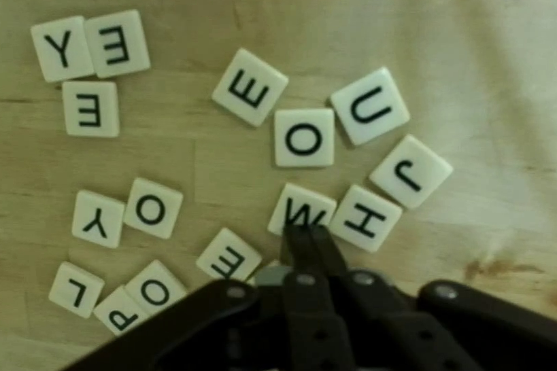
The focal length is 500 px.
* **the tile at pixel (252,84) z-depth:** 6.3 inches.
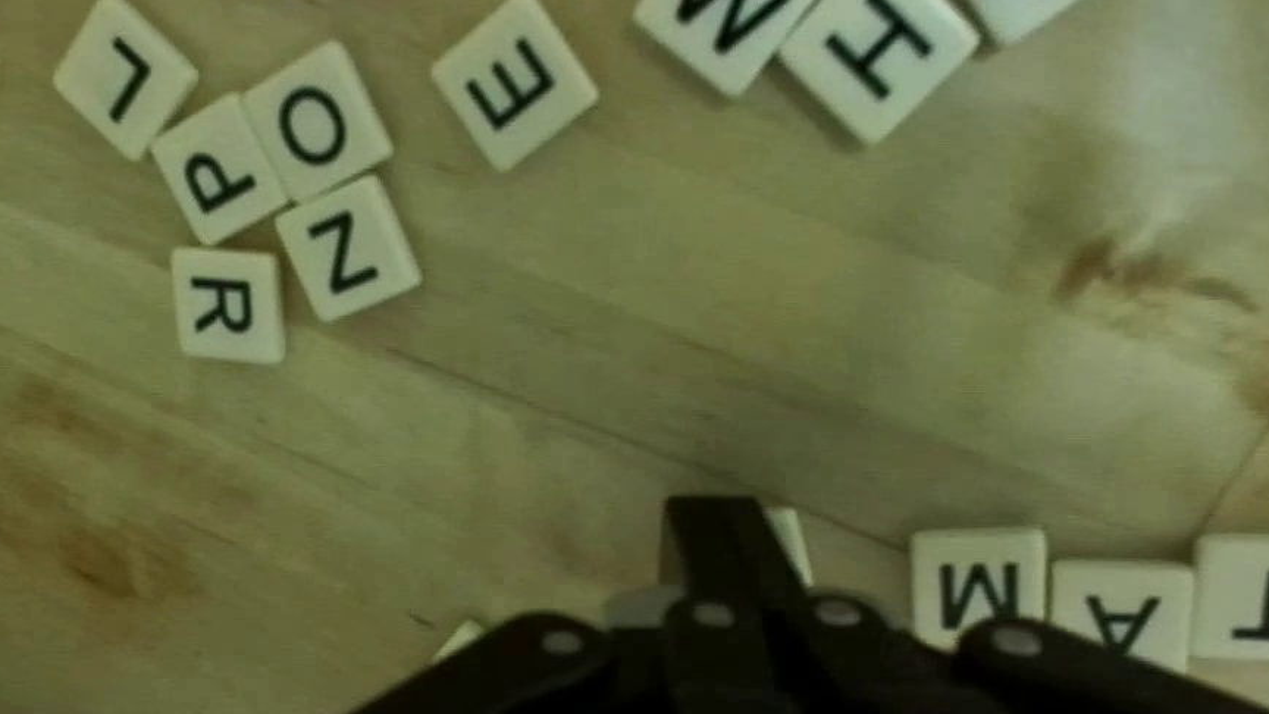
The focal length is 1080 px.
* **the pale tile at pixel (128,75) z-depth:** 6.8 inches.
